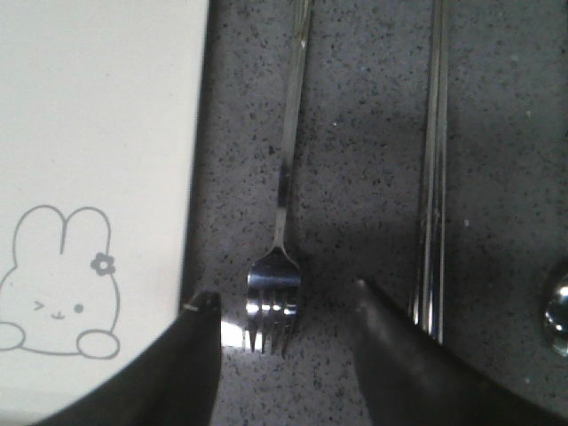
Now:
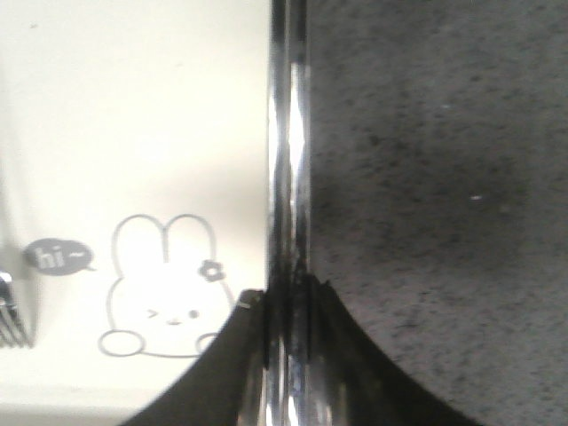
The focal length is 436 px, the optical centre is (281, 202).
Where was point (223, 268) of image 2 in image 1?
[114, 262]
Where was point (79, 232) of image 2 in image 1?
out of view
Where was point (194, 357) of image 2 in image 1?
[75, 355]
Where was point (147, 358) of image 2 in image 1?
[26, 354]
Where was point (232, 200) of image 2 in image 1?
[133, 196]
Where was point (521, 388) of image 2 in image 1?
hidden
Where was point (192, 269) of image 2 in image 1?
[85, 261]
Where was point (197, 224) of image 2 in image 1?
[97, 218]
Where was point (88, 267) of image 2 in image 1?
out of view
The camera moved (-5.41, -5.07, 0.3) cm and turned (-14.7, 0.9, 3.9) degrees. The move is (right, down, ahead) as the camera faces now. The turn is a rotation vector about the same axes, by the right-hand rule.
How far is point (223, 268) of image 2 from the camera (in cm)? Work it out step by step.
Same point in image 1: (114, 262)
Lens distortion: small
Without the rotation = (114, 262) rotated by (14.7, -0.9, -3.9) degrees = (108, 161)
Shift in x = 108 - 223 = -115 px
Pixels from centre = 108 - 281 = -173 px
Depth = (focal length * move right - pixels from centre * move ahead) / shift = (436 * (-5.41) - (-173) * 0.3) / (-115) = (-2358.76 - (-51.9)) / (-115) = -2306.86 / (-115) = 20.1 cm
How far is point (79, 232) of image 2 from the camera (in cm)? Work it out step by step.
Same point in image 1: out of view, so can't triangulate
Estimated depth ~ 20.4 cm
